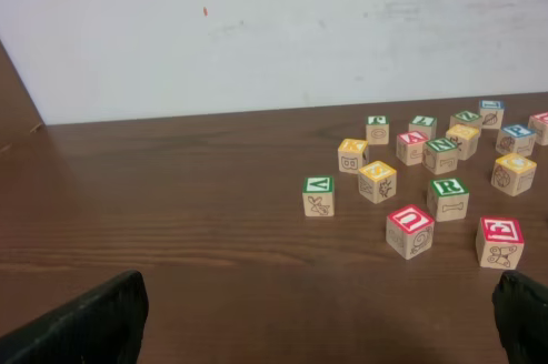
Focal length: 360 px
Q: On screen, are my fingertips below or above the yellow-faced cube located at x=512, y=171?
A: below
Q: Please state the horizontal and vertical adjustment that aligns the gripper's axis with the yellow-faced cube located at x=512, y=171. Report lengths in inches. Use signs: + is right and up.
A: (7.8, -3.7)
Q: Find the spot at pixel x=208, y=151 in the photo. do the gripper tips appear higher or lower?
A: lower
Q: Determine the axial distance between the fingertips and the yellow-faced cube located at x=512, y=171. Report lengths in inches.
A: 9.9
